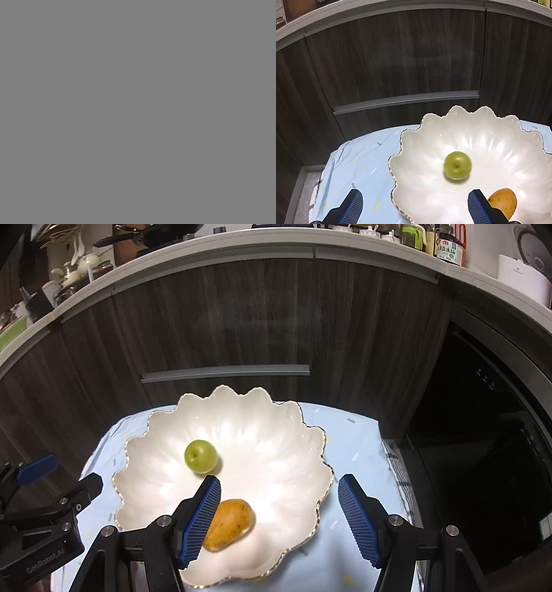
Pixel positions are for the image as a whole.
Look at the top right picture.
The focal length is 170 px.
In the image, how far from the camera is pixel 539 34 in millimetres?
468

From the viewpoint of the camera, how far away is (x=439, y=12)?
45.6cm

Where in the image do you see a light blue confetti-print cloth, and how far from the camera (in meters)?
[373,169], 0.311 meters

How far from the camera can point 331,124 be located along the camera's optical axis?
26.58 inches

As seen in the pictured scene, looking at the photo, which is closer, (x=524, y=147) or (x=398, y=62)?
(x=524, y=147)

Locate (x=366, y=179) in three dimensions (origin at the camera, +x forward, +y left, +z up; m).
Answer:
(0.291, 0.091, -0.124)

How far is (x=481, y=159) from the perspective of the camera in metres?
0.304

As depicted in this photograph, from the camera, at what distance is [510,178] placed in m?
0.259

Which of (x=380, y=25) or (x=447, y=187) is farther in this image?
(x=380, y=25)

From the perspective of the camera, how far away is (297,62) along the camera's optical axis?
0.498m

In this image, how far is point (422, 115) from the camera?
2.217 feet

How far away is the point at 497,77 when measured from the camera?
0.587 meters

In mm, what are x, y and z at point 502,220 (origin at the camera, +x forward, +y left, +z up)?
(64, -46, -52)

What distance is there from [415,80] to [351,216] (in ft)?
1.786

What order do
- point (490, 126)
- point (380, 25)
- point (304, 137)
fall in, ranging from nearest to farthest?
1. point (490, 126)
2. point (380, 25)
3. point (304, 137)

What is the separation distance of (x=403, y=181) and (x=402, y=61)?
414 millimetres

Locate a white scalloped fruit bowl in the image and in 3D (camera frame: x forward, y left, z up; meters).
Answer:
[536, 152], at (0.249, -0.227, -0.063)

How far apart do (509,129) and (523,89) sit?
437 millimetres

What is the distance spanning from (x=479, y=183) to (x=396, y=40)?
0.459m
